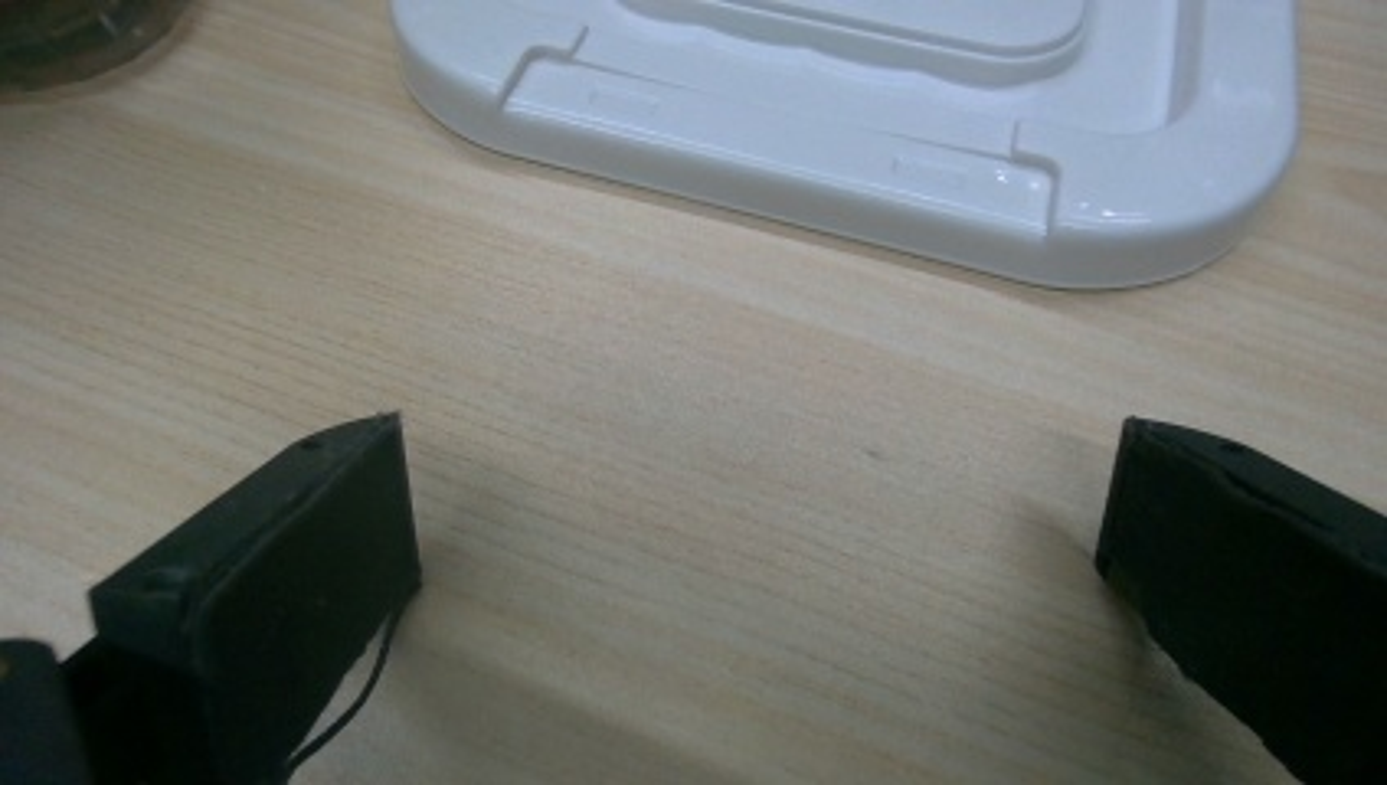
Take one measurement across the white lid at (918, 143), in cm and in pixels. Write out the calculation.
Actual size ≈ 13.8 cm
Opposite edges: (482, 143), (1293, 143)
Size in the image = 1293 - 482 = 811 px
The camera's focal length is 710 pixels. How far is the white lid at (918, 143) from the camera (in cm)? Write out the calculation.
Distance = focal length × actual size / size in the image = 710 × 13.8 / 811 = 12.1 cm
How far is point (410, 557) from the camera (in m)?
0.08
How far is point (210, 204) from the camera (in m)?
0.13
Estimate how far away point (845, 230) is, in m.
0.12
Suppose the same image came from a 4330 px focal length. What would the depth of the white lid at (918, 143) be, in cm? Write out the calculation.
Distance = focal length × actual size / size in the image = 4330 × 13.8 / 811 = 73.7 cm
